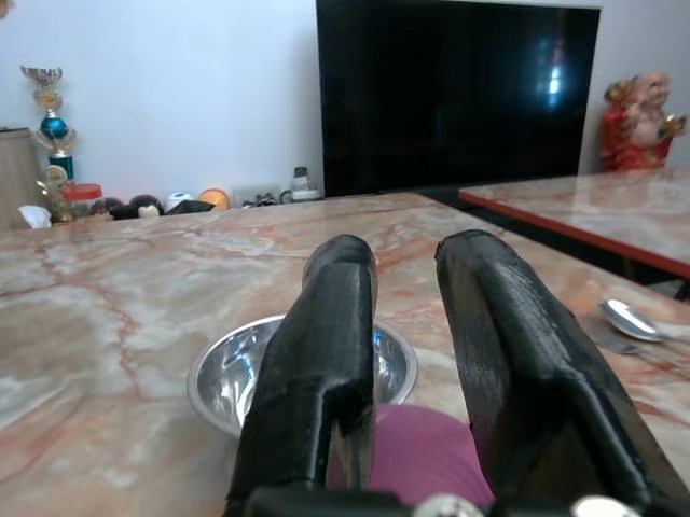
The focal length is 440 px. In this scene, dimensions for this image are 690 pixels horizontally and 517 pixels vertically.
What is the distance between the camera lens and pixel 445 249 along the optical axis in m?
0.098

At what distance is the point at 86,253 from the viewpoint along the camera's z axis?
704 mm

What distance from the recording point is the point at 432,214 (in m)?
0.862

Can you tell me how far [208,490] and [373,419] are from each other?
0.237 meters

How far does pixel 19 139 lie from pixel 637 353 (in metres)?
1.528

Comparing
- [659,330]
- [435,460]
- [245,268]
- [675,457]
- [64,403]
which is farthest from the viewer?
[245,268]

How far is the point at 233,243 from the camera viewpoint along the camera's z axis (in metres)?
0.722

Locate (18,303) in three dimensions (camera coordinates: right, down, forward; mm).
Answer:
(-398, 62, 526)

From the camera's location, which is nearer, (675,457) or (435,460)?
(435,460)

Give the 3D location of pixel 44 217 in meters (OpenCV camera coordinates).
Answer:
(-0.800, -0.096, 1.148)

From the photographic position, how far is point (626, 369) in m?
0.361

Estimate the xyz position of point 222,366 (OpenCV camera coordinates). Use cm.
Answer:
(-9.0, 8.4, 31.8)

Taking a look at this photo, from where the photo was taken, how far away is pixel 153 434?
30.6cm

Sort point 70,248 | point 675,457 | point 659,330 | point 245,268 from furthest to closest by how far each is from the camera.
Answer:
point 70,248, point 245,268, point 659,330, point 675,457

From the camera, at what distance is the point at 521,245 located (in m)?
0.671

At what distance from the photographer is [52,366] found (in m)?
0.392

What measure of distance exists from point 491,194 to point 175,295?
0.750m

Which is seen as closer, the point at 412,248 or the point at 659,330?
the point at 659,330

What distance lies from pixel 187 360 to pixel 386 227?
0.470m

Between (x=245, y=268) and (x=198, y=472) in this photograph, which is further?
(x=245, y=268)

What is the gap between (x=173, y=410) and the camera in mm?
329

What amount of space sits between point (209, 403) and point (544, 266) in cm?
47.5

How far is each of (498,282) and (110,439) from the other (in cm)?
32.3
